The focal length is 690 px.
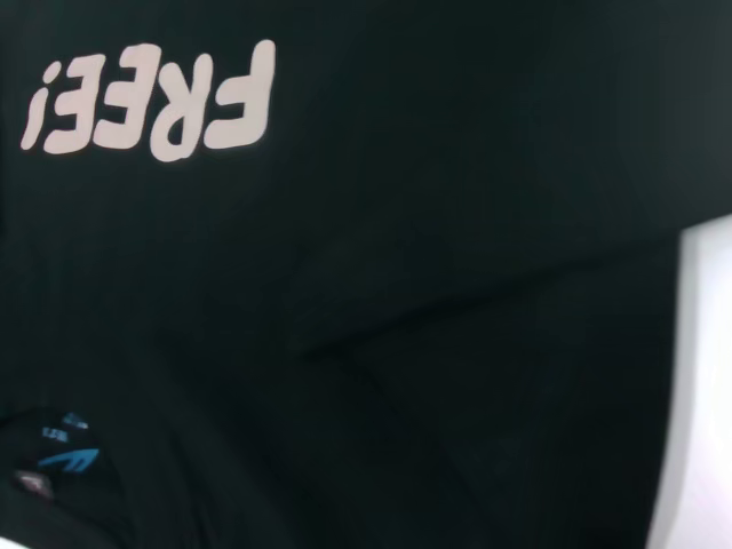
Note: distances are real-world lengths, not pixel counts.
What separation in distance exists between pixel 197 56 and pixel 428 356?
0.604ft

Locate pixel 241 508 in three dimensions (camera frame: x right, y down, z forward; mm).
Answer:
(-47, 83, 251)

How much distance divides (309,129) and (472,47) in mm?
71

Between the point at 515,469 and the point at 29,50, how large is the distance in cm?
35.2

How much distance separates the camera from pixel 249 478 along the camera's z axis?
25.2 centimetres

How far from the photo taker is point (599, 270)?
0.207 metres

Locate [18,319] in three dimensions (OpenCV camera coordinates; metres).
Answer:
(-0.174, 0.021, 0.344)

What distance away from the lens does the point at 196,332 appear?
0.282 metres

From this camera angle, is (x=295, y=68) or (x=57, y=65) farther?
(x=57, y=65)

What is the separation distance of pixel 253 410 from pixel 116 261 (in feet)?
0.356

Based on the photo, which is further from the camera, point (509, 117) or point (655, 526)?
point (509, 117)

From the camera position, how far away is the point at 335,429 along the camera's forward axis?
0.242 meters

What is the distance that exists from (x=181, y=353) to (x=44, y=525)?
0.097 metres

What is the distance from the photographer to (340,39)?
0.277m

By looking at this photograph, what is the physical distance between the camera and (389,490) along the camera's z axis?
0.229 metres

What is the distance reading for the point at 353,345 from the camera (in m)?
0.244

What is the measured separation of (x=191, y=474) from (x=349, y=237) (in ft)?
0.357

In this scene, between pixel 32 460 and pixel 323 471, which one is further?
pixel 32 460

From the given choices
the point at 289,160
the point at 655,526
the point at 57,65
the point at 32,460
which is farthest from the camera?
the point at 57,65

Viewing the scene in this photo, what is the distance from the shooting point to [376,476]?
0.231 m

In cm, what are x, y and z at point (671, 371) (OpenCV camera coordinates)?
(8.4, 2.7, 19.6)

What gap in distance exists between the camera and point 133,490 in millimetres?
278

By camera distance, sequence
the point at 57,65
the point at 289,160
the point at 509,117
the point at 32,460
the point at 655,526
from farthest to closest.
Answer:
the point at 57,65 > the point at 32,460 > the point at 289,160 > the point at 509,117 > the point at 655,526
